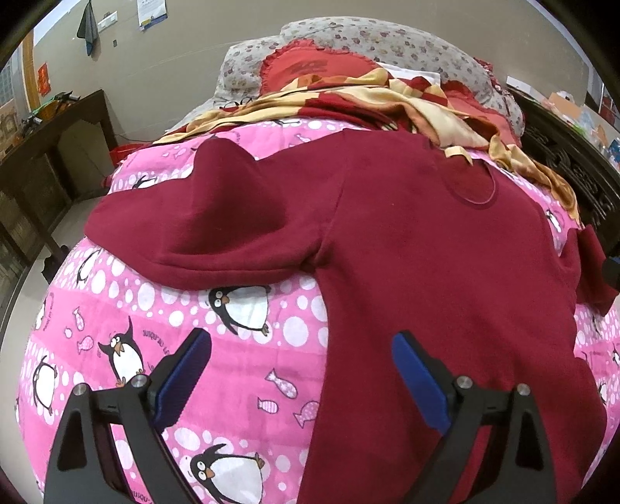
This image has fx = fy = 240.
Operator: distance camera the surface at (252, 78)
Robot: Close to 63.3 centimetres.
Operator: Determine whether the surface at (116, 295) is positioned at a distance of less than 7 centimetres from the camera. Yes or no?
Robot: no
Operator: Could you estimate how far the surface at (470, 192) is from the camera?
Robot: I'd estimate 21.5 centimetres.
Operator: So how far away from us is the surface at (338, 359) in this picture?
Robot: The depth is 15.1 centimetres.
